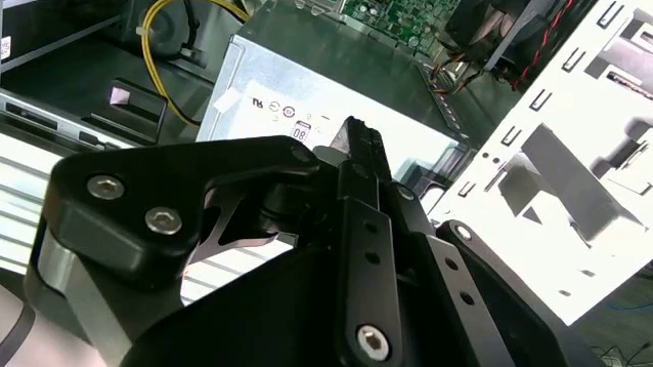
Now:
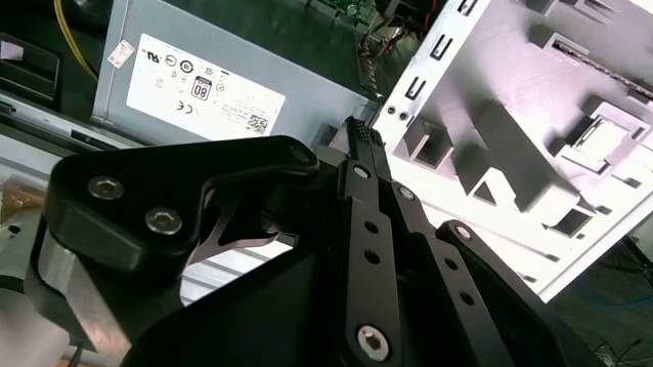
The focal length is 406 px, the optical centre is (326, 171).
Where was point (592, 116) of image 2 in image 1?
[638, 141]
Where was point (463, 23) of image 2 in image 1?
[564, 79]
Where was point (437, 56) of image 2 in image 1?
[535, 108]
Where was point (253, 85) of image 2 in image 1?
hidden
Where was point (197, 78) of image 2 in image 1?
[297, 122]
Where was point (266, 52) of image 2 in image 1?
[367, 100]
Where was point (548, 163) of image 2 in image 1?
[605, 190]
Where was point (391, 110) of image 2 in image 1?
[485, 155]
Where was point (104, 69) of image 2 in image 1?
[209, 114]
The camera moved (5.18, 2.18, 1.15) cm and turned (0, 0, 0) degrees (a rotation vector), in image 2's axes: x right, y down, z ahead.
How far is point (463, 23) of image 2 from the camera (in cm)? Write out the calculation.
Same point in image 1: (564, 79)
Lens distortion: small
With the camera's turn undone = (564, 79) rotated by (0, 0, 0) degrees = (564, 79)
Shift in x = 564 - 463 = 101 px
Pixels from centre = 564 - 326 = 238 px
Depth = (focal length · move right - pixels from centre · move ahead) / shift = (406 · 5.18 - 238 · 1.15) / 101 = (2103.08 - 273.7) / 101 = 1829.38 / 101 = 18.1 cm
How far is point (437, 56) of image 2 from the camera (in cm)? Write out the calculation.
Same point in image 1: (535, 108)
Lens distortion: small
With the camera's turn undone = (535, 108) rotated by (0, 0, 0) degrees = (535, 108)
Shift in x = 535 - 437 = 98 px
Pixels from centre = 535 - 326 = 209 px
Depth = (focal length · move right - pixels from centre · move ahead) / shift = (406 · 5.18 - 209 · 1.15) / 98 = (2103.08 - 240.35) / 98 = 1862.73 / 98 = 19.0 cm
